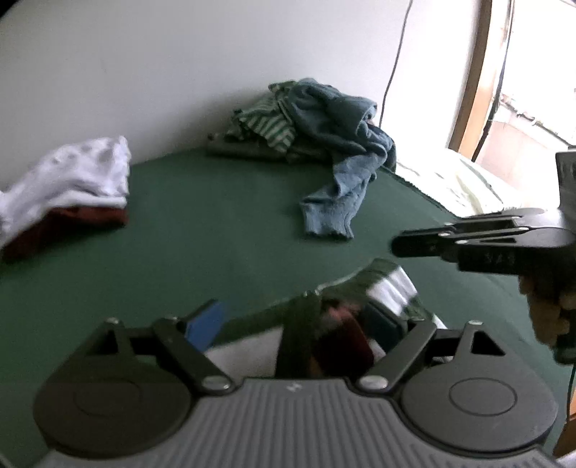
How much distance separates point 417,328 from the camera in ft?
0.292

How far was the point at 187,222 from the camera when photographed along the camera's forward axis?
1.146 feet

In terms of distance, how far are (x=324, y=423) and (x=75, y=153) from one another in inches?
18.71

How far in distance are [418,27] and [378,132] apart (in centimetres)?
59.9

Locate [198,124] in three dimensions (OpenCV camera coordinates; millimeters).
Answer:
(-216, -249, 516)

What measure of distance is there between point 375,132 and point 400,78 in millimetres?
467

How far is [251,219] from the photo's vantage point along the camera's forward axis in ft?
1.201

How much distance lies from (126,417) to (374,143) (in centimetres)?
52.1

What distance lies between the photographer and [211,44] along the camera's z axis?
419 millimetres

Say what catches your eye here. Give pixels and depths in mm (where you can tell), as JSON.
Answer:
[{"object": "white garment", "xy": [72, 176], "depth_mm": 260}, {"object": "green striped garment", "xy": [266, 126], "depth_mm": 471}, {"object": "loose blue sweater", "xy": [338, 187], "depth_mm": 401}, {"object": "green-covered table", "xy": [216, 234], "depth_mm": 335}, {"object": "hanging cable", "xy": [392, 72]}]

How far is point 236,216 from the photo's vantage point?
36.7cm

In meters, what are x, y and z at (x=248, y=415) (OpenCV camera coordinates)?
(-0.010, 0.038, 0.048)

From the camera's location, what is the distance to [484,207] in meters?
0.718

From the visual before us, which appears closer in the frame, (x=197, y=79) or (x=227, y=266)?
(x=227, y=266)

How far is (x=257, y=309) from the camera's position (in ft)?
0.849

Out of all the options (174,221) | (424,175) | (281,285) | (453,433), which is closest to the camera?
(453,433)

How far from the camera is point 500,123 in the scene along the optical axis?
69.29 inches

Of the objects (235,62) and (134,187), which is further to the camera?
(235,62)
